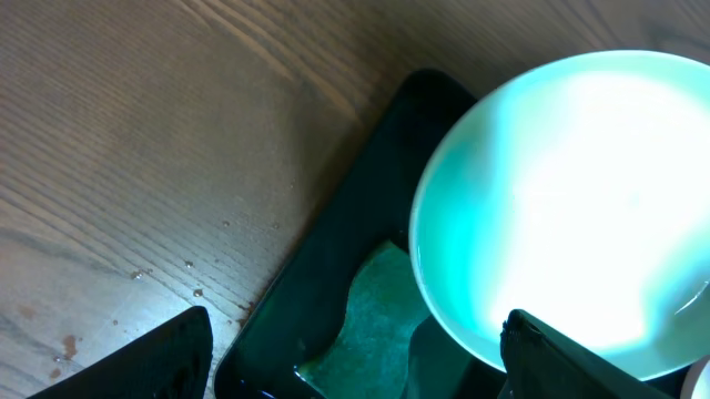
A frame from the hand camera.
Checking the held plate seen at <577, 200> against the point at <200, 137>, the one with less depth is the held plate seen at <577, 200>.
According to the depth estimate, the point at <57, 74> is 24.0 cm from the camera.
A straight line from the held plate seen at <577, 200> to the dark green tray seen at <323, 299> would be 18.2 cm long.
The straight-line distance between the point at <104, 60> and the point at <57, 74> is 3.1 cm.
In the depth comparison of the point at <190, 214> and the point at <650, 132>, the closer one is the point at <650, 132>.
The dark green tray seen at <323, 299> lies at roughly 27.3 cm from the camera.
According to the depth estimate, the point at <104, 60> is 24.8 cm from the camera.
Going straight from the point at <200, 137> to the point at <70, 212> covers 9.8 cm.
